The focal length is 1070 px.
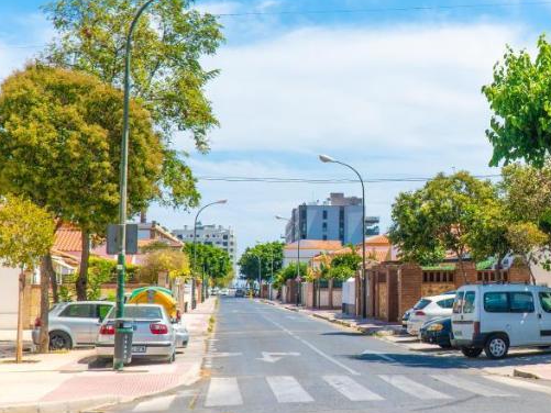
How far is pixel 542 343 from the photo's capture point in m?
26.0

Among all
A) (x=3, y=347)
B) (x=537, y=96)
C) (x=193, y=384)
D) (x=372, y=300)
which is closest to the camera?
(x=193, y=384)

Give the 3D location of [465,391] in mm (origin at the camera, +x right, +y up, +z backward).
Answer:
(3144, -3071, -17753)

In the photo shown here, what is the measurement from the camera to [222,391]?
18.9 metres

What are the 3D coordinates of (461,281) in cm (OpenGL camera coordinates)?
(860, -353, -4950)

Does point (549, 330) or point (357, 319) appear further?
point (357, 319)

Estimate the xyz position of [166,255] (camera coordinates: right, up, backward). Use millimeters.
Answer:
(-5771, -2593, -60050)

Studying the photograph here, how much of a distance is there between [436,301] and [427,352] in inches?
259

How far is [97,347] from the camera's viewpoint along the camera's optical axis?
30.9 m

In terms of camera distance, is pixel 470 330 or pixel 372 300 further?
pixel 372 300

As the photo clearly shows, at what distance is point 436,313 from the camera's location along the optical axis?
35.2 meters

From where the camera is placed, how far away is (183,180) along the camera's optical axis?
3825cm

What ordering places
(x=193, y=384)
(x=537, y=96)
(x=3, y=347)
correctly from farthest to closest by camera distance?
(x=3, y=347)
(x=537, y=96)
(x=193, y=384)

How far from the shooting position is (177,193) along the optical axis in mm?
38281

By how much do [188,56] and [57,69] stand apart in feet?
25.4

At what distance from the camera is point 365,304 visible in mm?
60761

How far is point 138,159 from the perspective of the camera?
29.8 m

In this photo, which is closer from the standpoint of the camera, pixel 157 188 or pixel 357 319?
pixel 157 188

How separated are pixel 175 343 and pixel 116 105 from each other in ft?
22.1

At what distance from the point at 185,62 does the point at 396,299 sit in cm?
1909

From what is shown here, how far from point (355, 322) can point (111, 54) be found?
22.3m

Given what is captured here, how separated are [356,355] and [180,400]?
1158 cm

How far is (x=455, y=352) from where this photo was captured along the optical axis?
1175 inches
